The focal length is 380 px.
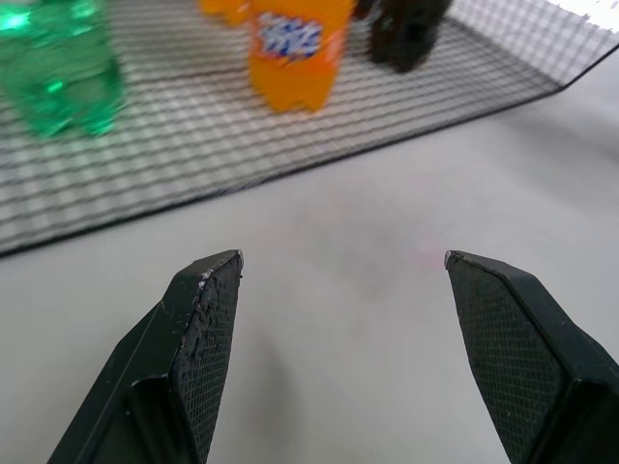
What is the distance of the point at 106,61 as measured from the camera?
207 millimetres

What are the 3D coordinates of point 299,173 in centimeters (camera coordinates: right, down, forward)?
(-0.6, -3.5, 22.1)

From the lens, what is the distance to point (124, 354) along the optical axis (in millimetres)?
62

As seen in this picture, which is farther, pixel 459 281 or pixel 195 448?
pixel 459 281

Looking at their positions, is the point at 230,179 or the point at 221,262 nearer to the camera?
the point at 221,262

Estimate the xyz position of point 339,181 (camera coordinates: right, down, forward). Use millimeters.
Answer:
(18, -31, 223)

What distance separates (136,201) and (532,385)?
177 mm

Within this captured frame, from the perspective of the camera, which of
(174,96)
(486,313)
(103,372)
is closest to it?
(103,372)

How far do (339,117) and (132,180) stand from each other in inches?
5.62

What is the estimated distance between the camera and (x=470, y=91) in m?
0.327

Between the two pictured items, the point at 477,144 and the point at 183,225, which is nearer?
the point at 183,225

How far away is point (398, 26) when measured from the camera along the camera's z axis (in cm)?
29.8

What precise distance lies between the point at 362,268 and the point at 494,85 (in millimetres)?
263

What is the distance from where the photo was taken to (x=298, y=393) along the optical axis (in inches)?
5.37

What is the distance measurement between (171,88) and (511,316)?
0.822 feet

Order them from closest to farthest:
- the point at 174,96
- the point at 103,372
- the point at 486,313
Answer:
the point at 103,372, the point at 486,313, the point at 174,96

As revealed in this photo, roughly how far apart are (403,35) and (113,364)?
0.320 m

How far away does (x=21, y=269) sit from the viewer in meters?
0.153

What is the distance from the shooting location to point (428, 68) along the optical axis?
1.125 feet

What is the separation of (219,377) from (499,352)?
5.7cm

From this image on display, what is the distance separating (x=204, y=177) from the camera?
20.6 cm

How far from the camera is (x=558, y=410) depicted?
0.060 meters

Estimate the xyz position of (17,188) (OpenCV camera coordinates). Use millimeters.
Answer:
(-137, -22, 178)
